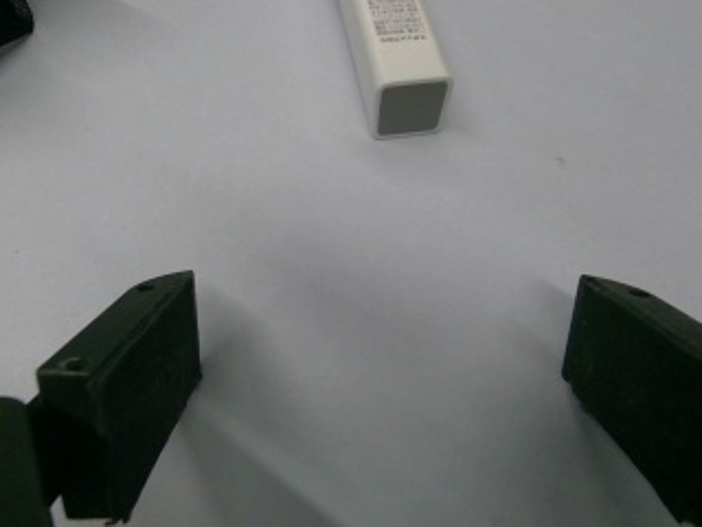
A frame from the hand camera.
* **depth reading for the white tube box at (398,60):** 12 cm
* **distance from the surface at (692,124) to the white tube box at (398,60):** 9 cm
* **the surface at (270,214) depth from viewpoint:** 12 cm
